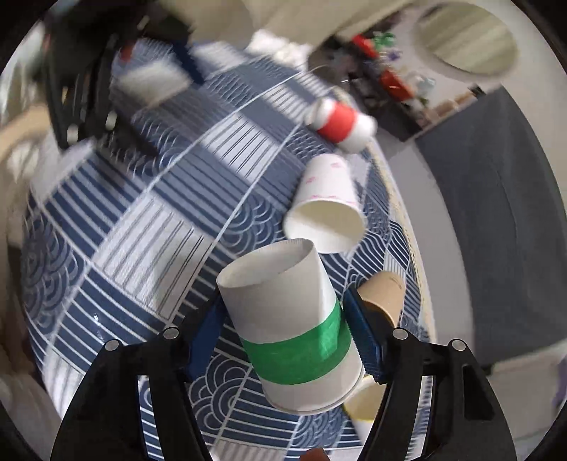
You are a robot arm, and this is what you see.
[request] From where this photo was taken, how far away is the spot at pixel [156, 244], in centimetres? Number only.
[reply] 14.6
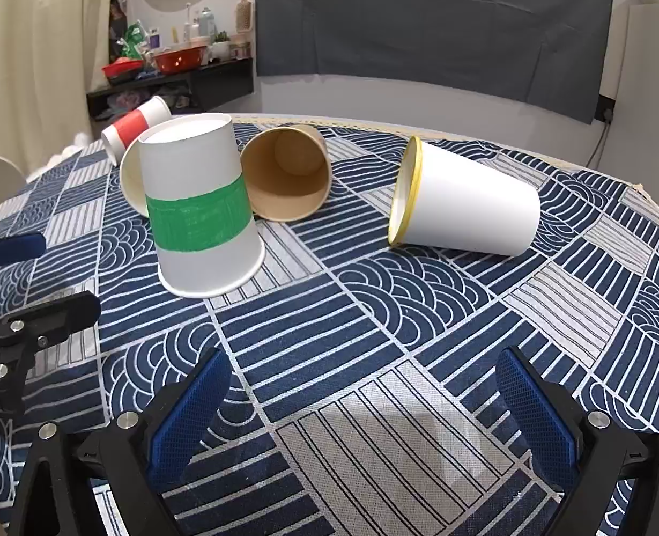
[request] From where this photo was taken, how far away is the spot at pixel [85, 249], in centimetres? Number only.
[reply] 21.8
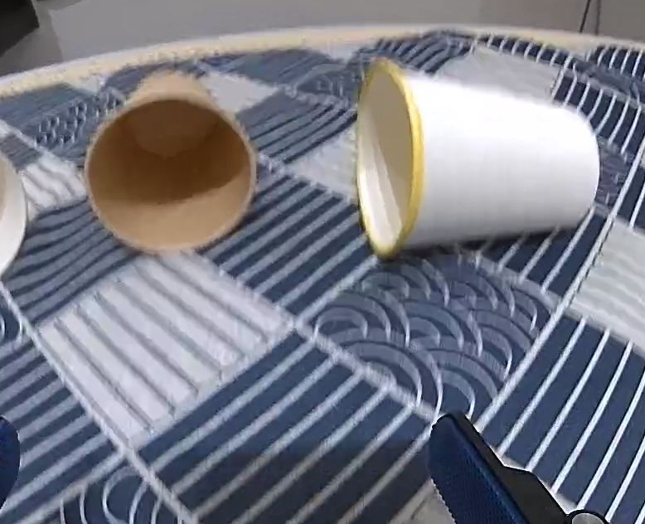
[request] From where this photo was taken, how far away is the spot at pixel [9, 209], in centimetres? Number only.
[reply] 21.1
